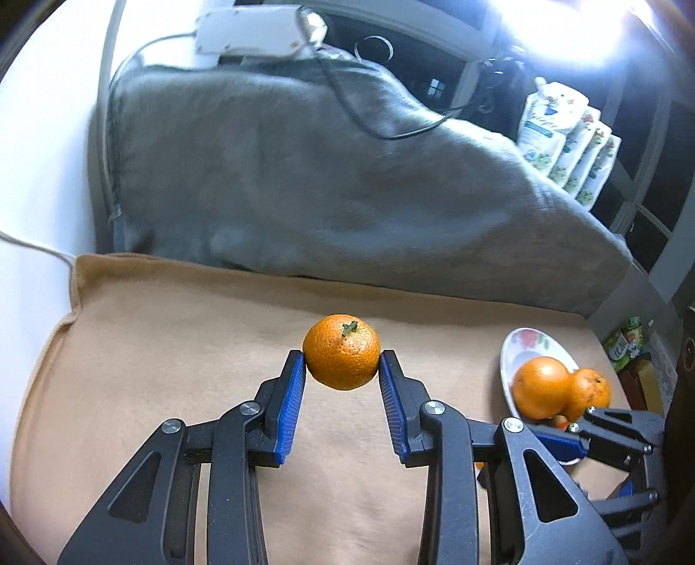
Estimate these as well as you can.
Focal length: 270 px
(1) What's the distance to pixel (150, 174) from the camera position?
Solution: 0.176 m, roughly.
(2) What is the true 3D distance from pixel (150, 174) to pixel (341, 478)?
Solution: Somewhere around 0.287 m.
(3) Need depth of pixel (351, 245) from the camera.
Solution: The camera is 0.219 m from pixel (351, 245).
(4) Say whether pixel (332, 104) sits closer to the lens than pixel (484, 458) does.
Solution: No
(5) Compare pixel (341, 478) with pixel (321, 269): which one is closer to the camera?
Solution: Should be pixel (341, 478).
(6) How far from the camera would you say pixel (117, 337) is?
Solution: Looks like 0.164 m.
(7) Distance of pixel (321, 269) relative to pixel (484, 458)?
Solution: roughly 0.200 m
